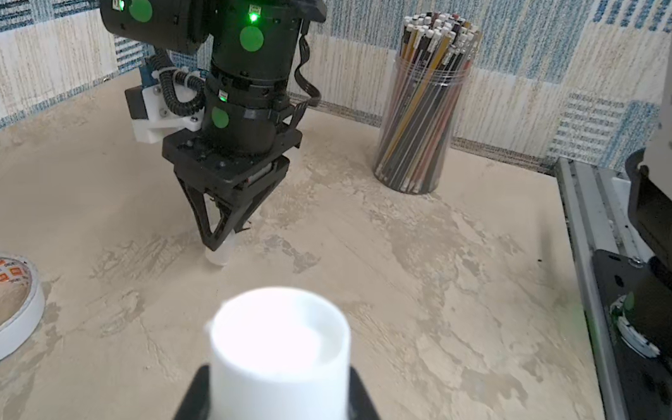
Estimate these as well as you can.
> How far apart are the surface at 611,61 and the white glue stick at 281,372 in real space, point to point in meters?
0.67 m
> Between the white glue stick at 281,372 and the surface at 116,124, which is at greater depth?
the surface at 116,124
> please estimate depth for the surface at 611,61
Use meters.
0.59 m
